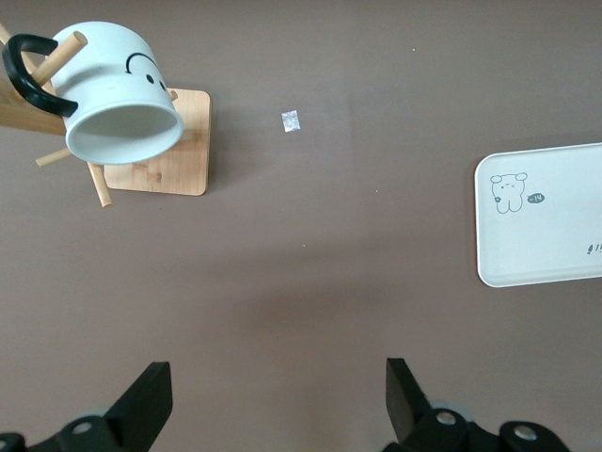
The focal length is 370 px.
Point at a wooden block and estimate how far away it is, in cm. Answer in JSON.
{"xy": [176, 171], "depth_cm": 57.1}
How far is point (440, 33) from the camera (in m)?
0.55
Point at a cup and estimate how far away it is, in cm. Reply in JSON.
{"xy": [114, 104], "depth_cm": 27.7}
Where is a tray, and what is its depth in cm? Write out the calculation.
Position in the image: (538, 198)
Opposite edges: (537, 150), (542, 281)
Span in pixels = √((542 − 537)² + (281 − 150)²) = 131 px
Actual span ≈ 21.7 cm
Depth = focal length × actual span ÷ span in pixels = 370 × 21.7 ÷ 131 = 61.3 cm
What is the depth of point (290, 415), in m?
0.64
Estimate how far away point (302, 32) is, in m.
0.55
